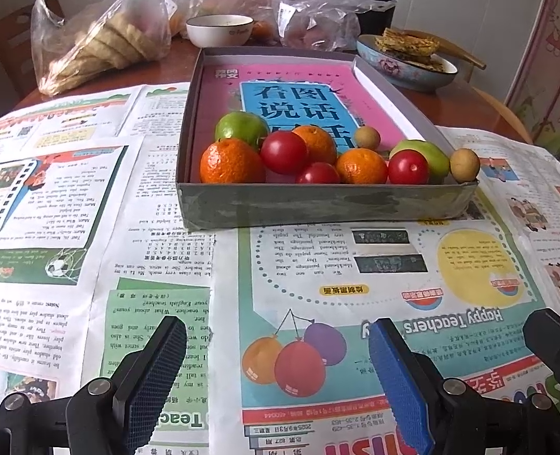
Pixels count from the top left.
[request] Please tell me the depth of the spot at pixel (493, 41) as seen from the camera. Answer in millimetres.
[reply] roughly 1101 millimetres
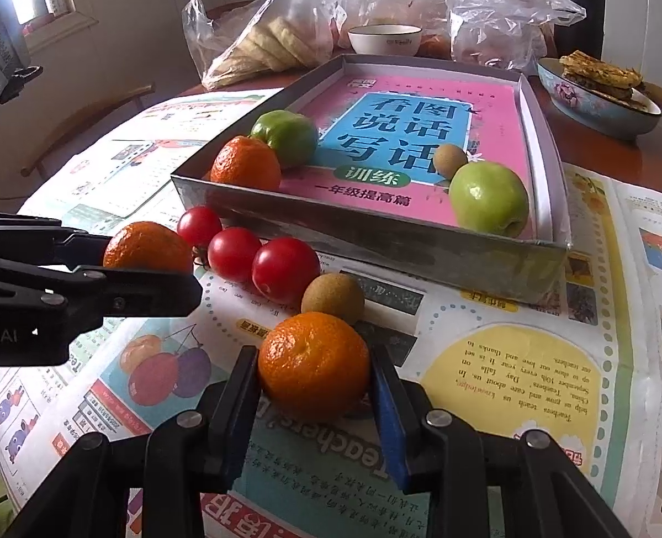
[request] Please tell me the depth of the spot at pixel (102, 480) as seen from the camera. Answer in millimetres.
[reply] roughly 52 millimetres
